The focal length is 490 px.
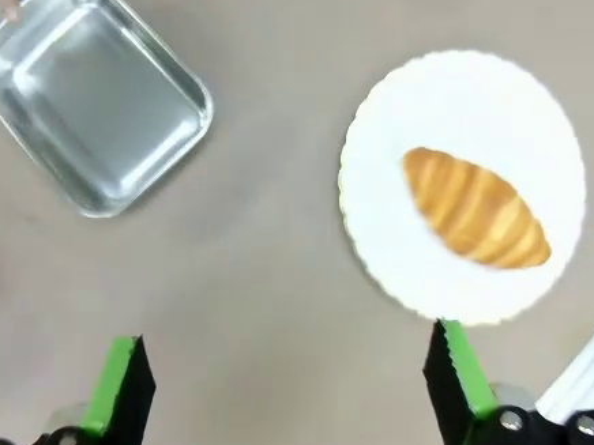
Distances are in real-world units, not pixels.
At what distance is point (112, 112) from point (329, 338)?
0.255 m

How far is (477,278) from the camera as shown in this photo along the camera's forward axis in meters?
0.390

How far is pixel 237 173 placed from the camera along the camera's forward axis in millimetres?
388

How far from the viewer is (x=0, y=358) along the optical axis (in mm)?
369

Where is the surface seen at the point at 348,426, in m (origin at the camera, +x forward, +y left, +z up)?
(0.394, -0.046, -0.172)

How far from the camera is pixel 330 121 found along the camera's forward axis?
0.395 meters

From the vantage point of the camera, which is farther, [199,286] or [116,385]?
[199,286]

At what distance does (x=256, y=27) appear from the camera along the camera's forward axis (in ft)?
1.283

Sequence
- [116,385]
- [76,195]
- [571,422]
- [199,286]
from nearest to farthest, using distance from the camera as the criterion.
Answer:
[571,422]
[116,385]
[76,195]
[199,286]

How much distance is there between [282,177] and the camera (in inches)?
15.40

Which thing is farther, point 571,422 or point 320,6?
point 320,6

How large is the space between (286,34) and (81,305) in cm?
28.4

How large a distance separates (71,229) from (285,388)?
21.9 centimetres

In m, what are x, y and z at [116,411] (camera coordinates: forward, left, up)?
(0.108, 0.043, -0.046)

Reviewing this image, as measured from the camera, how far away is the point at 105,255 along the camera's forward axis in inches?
14.90

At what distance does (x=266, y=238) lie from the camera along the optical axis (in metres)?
0.389

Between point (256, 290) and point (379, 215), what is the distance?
4.45 inches
